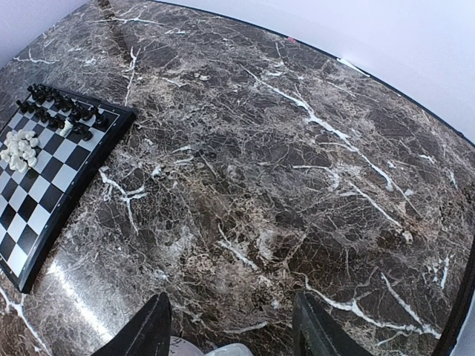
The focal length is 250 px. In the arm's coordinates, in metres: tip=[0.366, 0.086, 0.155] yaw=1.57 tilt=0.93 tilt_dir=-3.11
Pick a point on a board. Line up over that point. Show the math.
Board: pixel (44, 193)
Where the gripper would land: (238, 304)
Error right in the picture ≈ -0.250 m
Error up in the picture ≈ 0.112 m
Picture right, in the arm's axes = (cos(yaw), sin(yaw)) = (cos(1.57), sin(1.57)) = (0.001, 1.000)
Picture up, in the arm's axes = (-sin(yaw), cos(yaw)) = (-1.000, 0.001)
Move = error right × picture right + error up × picture up = -0.250 × (0.001, 1.000) + 0.112 × (-1.000, 0.001) = (-0.112, -0.250) m
Goal = tip + move = (0.366, 0.086) + (-0.112, -0.250) = (0.254, -0.164) m
Length of the move = √((-0.112)² + (-0.250)²) = 0.274 m
Lined up before moving (within 0.02 m)? 0.274 ≥ 0.02, so no
